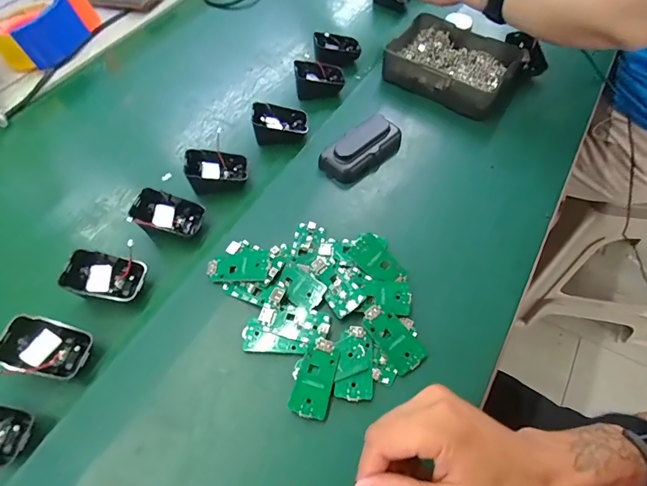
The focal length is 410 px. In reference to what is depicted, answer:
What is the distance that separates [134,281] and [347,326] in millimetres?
217

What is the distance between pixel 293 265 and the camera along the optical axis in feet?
1.34

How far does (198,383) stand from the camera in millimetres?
362

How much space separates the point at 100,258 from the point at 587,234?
0.88m

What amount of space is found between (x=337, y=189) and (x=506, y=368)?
2.740 ft

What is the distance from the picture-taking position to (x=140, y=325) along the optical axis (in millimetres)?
419

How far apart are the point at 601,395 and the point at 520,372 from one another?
0.19m

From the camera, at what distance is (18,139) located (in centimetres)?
67.1

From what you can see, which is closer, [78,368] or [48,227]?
[78,368]

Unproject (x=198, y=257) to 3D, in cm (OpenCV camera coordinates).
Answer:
(-13.7, 1.6, 45.6)

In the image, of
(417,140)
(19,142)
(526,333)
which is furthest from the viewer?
(526,333)

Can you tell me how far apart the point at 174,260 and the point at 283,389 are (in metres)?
0.20

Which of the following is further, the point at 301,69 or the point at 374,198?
the point at 301,69

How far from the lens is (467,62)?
0.57 m

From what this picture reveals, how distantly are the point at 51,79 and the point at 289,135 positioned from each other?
1.325ft

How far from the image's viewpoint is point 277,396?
1.145 feet

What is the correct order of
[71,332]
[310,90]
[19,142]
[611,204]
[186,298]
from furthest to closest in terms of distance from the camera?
[611,204], [19,142], [310,90], [186,298], [71,332]

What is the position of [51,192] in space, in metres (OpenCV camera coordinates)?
(-0.467, -0.086, 0.719)

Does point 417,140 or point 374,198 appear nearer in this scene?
point 374,198

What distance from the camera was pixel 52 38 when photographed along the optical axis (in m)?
0.64

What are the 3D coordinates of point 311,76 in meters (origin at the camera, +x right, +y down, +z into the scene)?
(-0.016, -0.232, 0.573)

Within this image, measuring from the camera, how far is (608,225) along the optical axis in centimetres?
80.7

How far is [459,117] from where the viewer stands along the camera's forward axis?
544 millimetres
